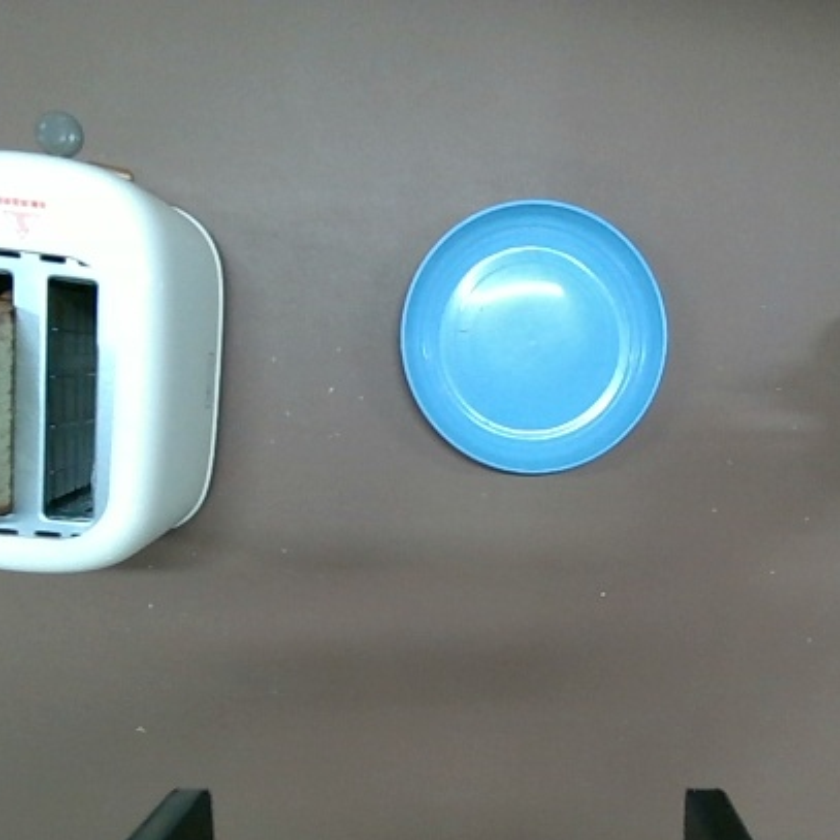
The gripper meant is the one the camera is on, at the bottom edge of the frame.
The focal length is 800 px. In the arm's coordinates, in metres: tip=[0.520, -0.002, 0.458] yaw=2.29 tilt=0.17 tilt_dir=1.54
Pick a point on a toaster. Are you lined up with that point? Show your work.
Toaster: at (112, 277)
Where the gripper would land: (411, 464)
Offset right in the image: about -0.153 m
Offset up in the image: about 0.130 m
Image right, in the arm's axes = (cos(yaw), sin(yaw)) = (cos(2.29), sin(2.29)) = (-0.659, 0.752)
Image up, in the arm's axes = (-sin(yaw), cos(yaw)) = (-0.752, -0.659)
Move = offset right * image right + offset up * image up = -0.153 * (-0.659, 0.752) + 0.130 * (-0.752, -0.659) = (0.003, -0.201) m
Goal = tip + move = (0.520, -0.002) + (0.003, -0.201) = (0.523, -0.203) m
Distance to move = sqrt(0.003^2 + (-0.201)^2) = 0.201 m
Lined up (within 0.02 m)? 0.201 >= 0.02, so no
